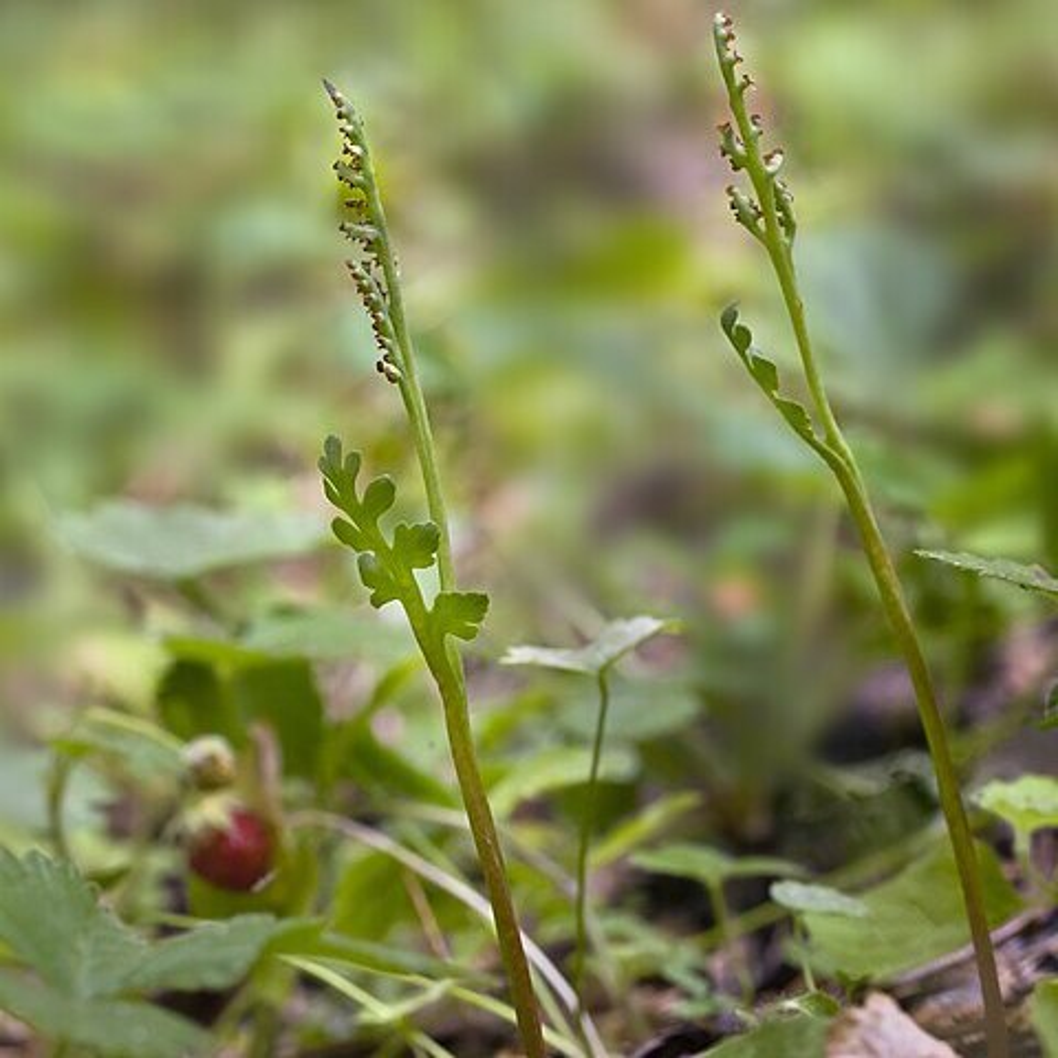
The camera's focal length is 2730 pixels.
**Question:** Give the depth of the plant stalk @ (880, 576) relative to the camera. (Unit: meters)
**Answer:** 0.249 meters.

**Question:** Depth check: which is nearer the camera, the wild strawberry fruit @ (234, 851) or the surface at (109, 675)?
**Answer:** The wild strawberry fruit @ (234, 851).

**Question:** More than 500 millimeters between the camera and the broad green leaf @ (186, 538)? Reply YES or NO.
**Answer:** NO.

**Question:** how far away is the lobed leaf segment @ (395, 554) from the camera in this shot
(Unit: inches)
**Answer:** 9.7 inches.

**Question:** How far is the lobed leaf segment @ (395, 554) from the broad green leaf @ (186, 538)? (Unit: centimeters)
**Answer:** 14.2 centimeters.

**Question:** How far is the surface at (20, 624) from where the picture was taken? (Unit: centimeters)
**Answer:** 52.5 centimeters.

